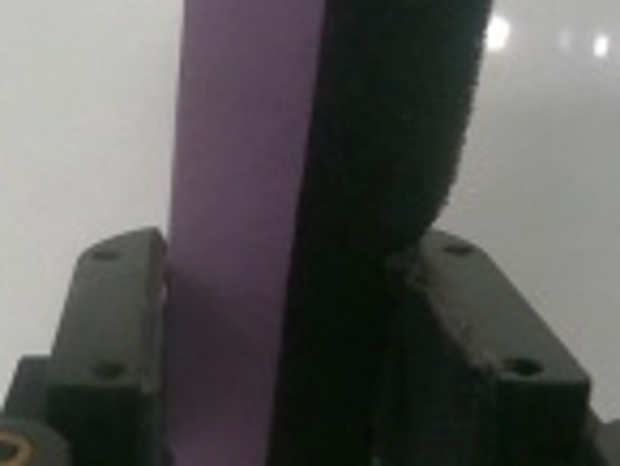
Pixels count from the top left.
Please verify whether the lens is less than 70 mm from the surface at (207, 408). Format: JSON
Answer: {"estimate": false}
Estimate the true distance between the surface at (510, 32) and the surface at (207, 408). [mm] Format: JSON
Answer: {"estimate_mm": 114}
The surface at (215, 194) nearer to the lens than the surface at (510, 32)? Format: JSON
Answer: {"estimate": true}
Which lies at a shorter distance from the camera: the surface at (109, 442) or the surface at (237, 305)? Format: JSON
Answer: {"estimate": "surface at (109, 442)"}
